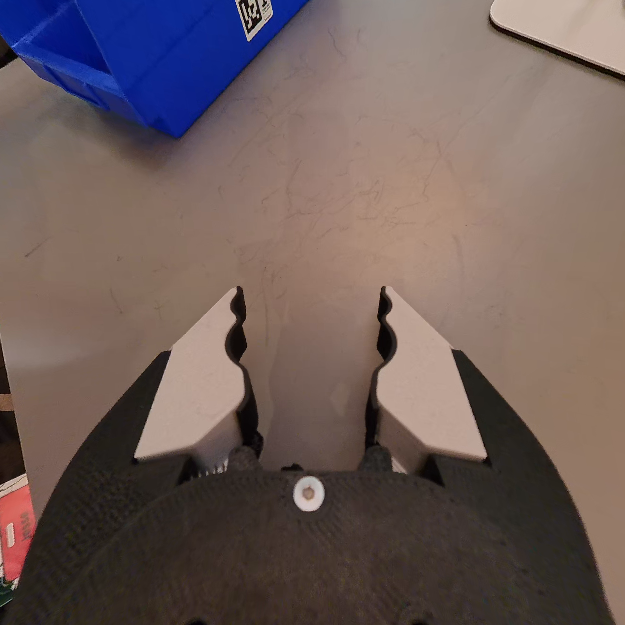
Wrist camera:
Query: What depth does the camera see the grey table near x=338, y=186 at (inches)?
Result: The z-distance from the camera to the grey table near x=338, y=186 is 7.6 inches.
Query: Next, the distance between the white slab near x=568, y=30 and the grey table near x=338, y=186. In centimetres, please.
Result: The segment joining the white slab near x=568, y=30 and the grey table near x=338, y=186 has a length of 20.2 centimetres.
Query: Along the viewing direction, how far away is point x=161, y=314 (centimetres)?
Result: Looking through the camera, point x=161, y=314 is about 18.8 centimetres away.
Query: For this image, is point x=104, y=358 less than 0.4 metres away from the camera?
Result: yes
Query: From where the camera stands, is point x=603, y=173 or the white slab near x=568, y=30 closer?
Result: Out of point x=603, y=173 and the white slab near x=568, y=30, closest to the camera is point x=603, y=173.
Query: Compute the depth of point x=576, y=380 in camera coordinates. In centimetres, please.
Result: The distance between the lens and point x=576, y=380 is 12.7 centimetres.
